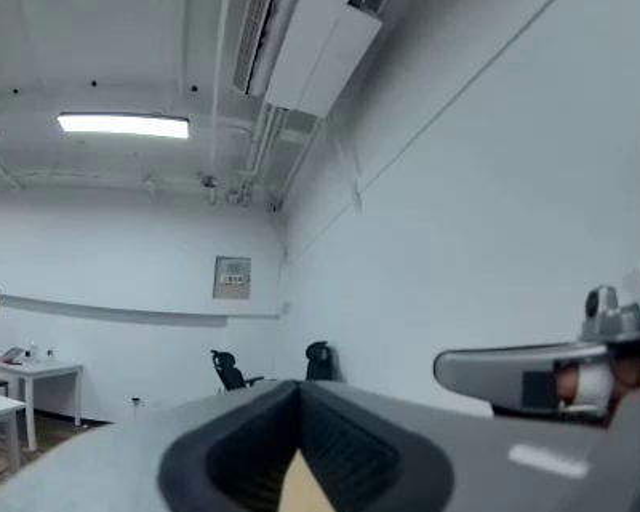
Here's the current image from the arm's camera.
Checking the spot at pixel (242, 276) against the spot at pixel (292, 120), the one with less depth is the spot at pixel (292, 120).
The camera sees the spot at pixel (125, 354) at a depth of 195 cm.
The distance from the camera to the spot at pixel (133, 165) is 214 cm.
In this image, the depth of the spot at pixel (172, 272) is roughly 236 cm.
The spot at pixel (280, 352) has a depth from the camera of 257 cm.
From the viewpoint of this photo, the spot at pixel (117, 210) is 225 cm away.
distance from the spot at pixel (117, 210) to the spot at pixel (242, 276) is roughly 173 cm
